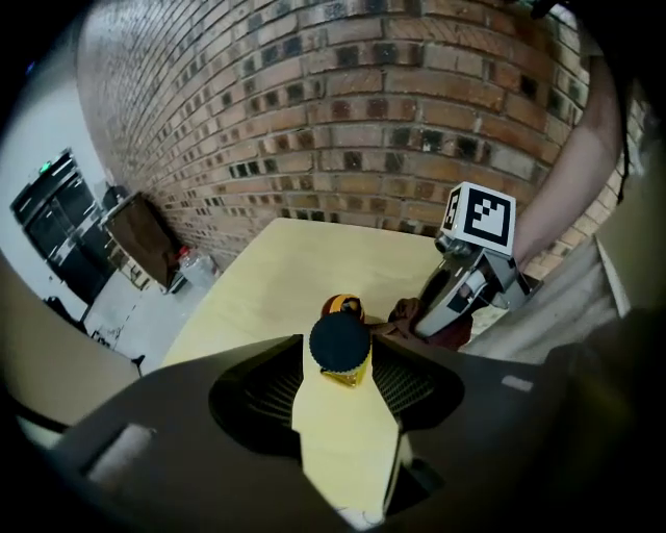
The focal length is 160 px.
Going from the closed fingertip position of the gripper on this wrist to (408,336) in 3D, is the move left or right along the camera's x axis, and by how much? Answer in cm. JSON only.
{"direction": "right", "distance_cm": 8.3}

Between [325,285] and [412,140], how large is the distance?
37.9 cm

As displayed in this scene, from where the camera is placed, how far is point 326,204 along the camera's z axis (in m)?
0.476

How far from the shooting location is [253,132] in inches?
13.87

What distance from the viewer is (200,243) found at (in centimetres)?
107.0

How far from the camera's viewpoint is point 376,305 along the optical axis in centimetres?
30.6

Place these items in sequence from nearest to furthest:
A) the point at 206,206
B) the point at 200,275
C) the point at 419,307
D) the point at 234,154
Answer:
the point at 419,307
the point at 234,154
the point at 206,206
the point at 200,275

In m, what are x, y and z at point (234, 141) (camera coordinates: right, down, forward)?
(-0.326, -0.392, 0.382)

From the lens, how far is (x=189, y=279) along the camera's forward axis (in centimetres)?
103.5

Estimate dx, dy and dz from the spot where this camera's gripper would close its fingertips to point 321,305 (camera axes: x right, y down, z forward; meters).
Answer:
(-0.038, 0.037, 0.208)

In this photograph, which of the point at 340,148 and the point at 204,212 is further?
the point at 204,212

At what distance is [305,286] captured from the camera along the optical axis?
1.159 feet

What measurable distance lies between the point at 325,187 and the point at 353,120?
196 millimetres

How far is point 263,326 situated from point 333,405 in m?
0.198

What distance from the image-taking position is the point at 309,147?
0.354 metres

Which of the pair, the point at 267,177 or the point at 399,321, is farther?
the point at 267,177

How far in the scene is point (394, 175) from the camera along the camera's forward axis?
0.345 metres

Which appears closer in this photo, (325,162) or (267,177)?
(325,162)

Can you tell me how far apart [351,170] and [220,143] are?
47.6 cm

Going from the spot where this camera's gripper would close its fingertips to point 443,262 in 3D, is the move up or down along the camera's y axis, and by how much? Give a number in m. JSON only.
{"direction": "up", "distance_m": 0.052}

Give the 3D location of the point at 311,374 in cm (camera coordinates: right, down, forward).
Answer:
(-4.0, 19.0, 23.1)

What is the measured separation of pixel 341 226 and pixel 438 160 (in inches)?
12.74

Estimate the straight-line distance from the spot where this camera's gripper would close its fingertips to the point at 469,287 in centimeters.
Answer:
14.4

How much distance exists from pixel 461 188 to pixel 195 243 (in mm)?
1699

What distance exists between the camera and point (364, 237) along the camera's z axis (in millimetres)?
448

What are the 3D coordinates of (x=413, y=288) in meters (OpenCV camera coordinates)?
(0.171, 0.059, 0.321)

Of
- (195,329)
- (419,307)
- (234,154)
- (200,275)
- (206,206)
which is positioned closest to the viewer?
(419,307)
